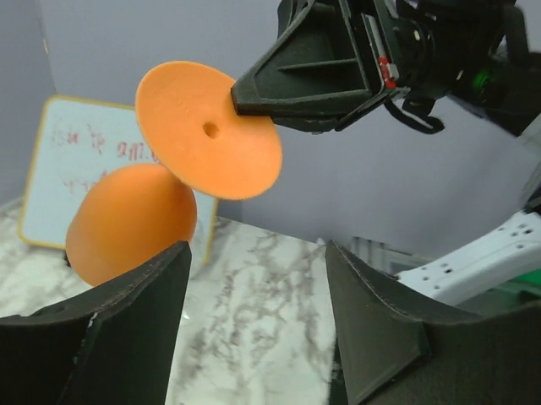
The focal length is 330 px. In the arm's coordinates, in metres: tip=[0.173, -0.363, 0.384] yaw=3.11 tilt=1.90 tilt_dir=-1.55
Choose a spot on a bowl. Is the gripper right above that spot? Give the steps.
Bowl: pixel (130, 219)
Going straight down, the gripper lands: below the picture
Error right in the picture ≈ -0.075 m
Error up in the picture ≈ 0.048 m
Picture right, in the arm's axes = (cos(yaw), sin(yaw)) = (cos(3.11), sin(3.11)) = (-1.000, 0.032)
Picture up, in the arm's axes = (-sin(yaw), cos(yaw)) = (-0.032, -1.000)
Move = error right × picture right + error up × picture up = -0.075 × (-1.000, 0.032) + 0.048 × (-0.032, -1.000) = (0.073, -0.050) m
Goal = tip + move = (0.173, -0.363) + (0.073, -0.050) = (0.246, -0.413) m
Distance to move = √(0.073² + (-0.050)²) = 0.088 m
Lined up (within 0.02 m)? 0.088 ≥ 0.02, so no
